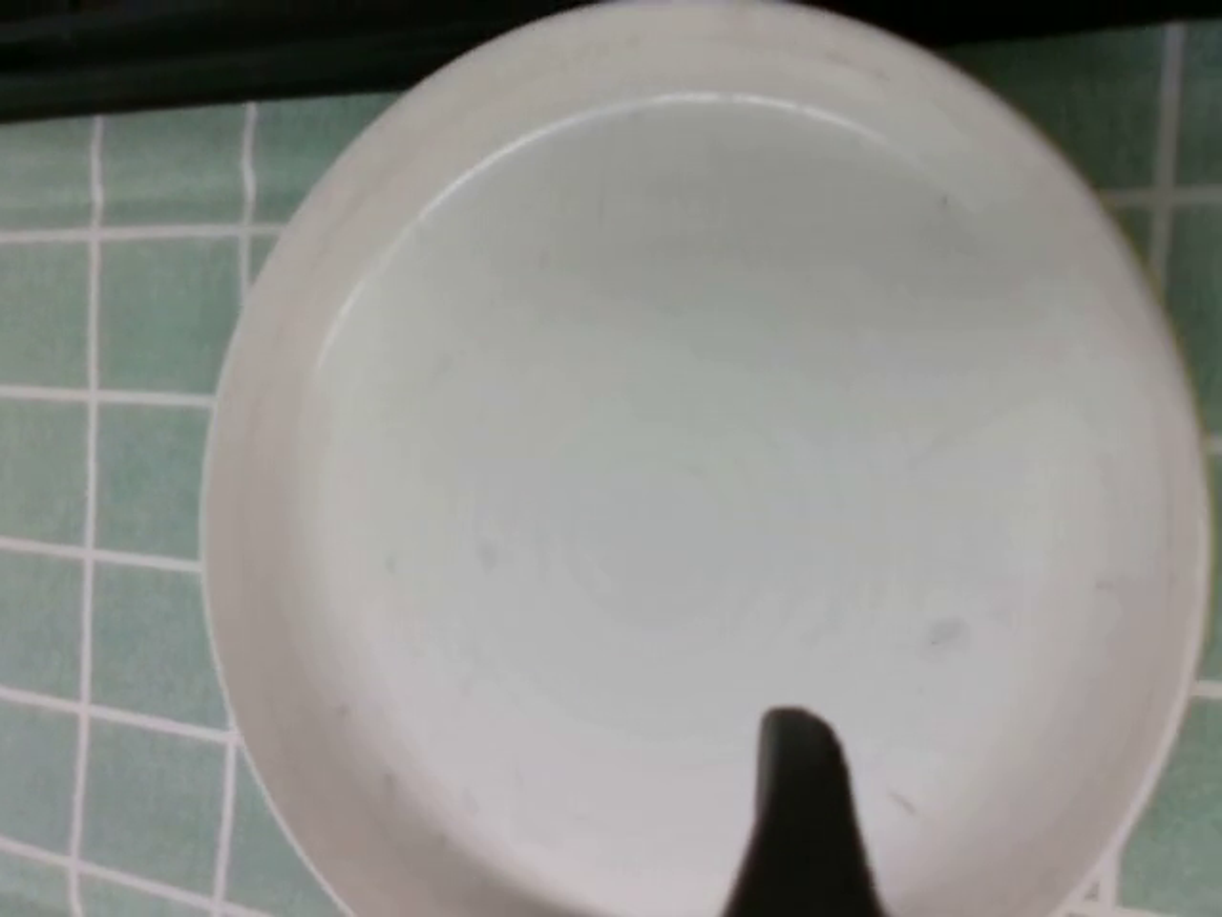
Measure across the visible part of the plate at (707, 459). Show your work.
True size ≈ 21.1 cm
Edge pixels: (207, 458), (1201, 458)
Size in the image = 1201 - 207 = 994 px
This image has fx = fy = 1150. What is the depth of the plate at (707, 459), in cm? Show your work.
Distance from the camera = focal length × true size / size in the image = 1150 × 21.1 / 994 = 24.4 cm
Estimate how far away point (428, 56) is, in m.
0.264
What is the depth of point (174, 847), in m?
0.322
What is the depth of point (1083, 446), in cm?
21.9
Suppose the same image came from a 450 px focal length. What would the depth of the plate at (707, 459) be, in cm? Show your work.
Distance from the camera = focal length × true size / size in the image = 450 × 21.1 / 994 = 9.6 cm
